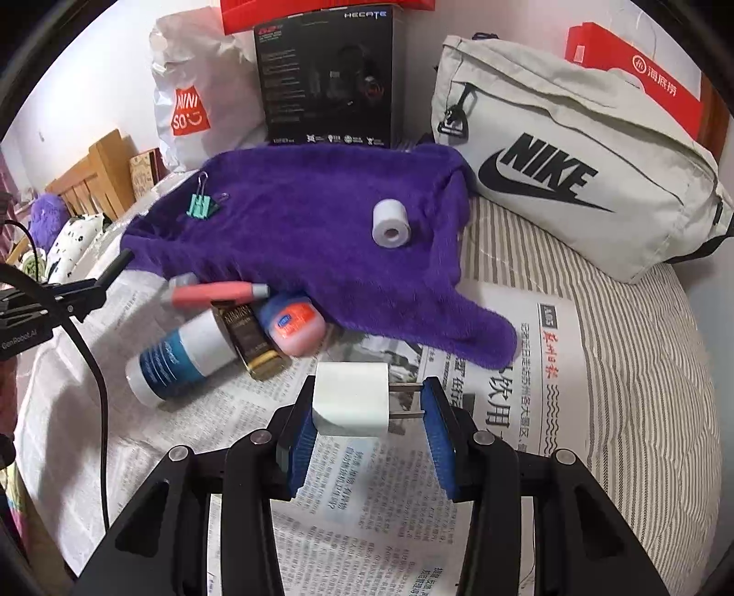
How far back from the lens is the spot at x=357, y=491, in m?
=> About 0.121m
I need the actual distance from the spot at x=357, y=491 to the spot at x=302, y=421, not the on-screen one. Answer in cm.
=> About 6.9cm
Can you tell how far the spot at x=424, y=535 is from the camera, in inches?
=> About 4.1in
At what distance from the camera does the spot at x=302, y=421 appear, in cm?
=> About 8.3cm
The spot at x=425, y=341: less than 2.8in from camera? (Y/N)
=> N
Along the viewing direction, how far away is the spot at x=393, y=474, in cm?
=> About 12.7cm
